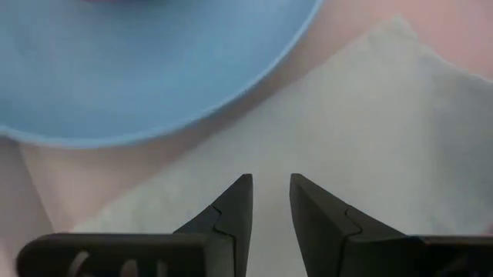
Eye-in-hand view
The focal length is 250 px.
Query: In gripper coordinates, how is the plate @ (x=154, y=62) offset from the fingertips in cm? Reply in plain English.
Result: The move is 7.0 cm left, 4.6 cm up and 6.9 cm forward.
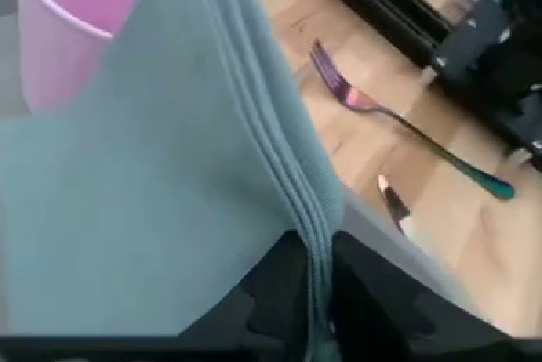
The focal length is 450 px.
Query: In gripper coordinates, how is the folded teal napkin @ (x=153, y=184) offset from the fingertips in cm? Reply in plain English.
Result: The move is 4.9 cm left, 0.6 cm up and 3.0 cm forward.
